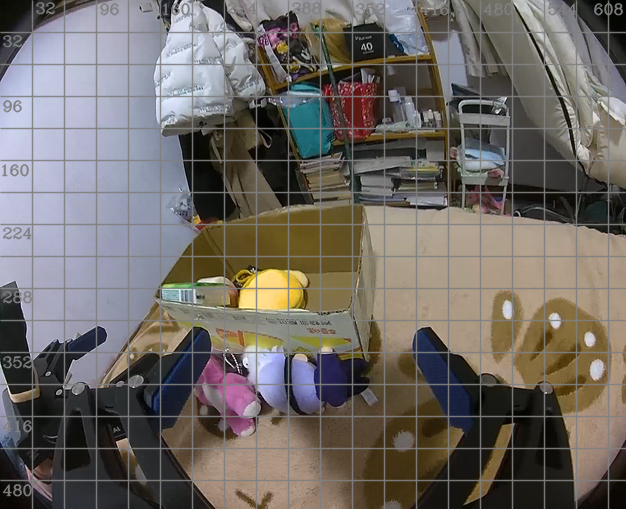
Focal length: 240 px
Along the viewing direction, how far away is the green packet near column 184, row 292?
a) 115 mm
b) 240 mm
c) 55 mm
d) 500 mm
b
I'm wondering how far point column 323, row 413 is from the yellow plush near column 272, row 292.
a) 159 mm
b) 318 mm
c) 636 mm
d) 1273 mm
a
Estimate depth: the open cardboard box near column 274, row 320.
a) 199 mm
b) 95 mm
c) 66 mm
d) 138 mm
a
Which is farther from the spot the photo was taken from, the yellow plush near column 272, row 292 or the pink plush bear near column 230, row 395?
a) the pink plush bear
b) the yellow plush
b
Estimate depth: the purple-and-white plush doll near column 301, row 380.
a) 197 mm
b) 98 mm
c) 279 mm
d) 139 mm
a
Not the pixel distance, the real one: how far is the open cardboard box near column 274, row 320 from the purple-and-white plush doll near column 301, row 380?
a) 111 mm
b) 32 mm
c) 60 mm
c
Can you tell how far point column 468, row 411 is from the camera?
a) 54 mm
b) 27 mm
a
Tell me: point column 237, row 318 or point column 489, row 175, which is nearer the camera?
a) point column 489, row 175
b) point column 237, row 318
b
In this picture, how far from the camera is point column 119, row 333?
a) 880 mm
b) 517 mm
a
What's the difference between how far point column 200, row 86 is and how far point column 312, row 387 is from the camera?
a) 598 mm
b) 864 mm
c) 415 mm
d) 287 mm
c
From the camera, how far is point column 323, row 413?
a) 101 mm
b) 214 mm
b
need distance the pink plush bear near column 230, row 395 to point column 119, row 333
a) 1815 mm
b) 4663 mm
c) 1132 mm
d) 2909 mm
c
